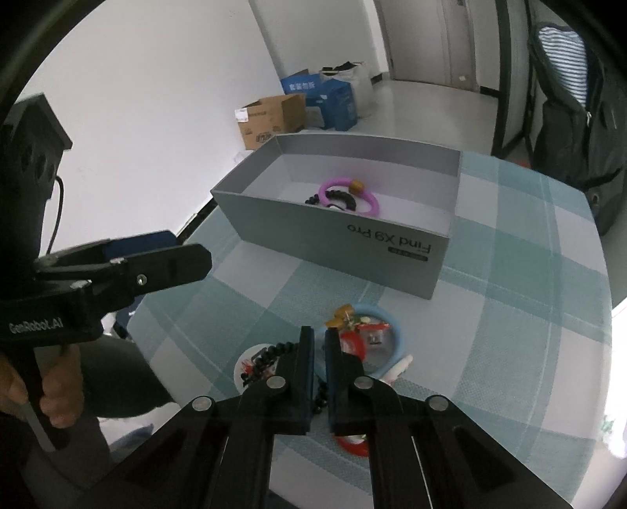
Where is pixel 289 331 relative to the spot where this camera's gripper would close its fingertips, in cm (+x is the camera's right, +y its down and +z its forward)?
(-2.2, 0.5, 3.4)

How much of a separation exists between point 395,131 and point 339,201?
116.4 centimetres

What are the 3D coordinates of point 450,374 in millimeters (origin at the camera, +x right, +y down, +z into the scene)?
(79, 62, 120)

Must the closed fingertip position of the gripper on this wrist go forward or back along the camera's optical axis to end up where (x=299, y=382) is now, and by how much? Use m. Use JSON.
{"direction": "back", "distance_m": 0.049}

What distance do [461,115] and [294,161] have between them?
1554 mm

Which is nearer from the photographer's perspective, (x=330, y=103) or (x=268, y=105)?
(x=268, y=105)

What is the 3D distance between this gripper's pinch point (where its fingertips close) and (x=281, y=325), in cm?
4.7

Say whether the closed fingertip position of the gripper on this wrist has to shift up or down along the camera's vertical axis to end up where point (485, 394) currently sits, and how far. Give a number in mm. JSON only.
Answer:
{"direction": "down", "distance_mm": 37}

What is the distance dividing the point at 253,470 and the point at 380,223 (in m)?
0.115

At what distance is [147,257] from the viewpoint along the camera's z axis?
0.085 metres

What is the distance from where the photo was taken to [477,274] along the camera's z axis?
151 millimetres

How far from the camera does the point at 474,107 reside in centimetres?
116.3

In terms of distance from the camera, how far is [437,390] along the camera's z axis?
117 millimetres

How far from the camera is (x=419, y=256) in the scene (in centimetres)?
12.2

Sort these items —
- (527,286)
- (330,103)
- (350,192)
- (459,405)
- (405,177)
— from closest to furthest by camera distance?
(459,405), (527,286), (405,177), (350,192), (330,103)

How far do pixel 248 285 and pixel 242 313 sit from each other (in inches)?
0.98

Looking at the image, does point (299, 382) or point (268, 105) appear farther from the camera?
point (268, 105)

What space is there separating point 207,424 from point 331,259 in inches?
5.31

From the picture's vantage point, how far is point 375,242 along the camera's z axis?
0.132 m

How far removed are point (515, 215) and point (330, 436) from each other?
23.9 centimetres

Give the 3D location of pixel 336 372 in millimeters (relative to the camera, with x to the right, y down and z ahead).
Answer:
(6, 38, 85)

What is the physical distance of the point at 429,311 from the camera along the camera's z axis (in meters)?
0.147

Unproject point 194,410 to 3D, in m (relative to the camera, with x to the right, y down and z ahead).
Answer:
(-0.040, 0.044, 0.060)

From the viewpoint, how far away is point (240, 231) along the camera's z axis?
8.42 inches

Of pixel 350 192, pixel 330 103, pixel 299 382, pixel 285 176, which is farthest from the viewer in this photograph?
pixel 330 103

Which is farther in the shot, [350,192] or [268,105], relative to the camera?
[268,105]

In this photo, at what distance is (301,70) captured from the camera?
41.52 inches
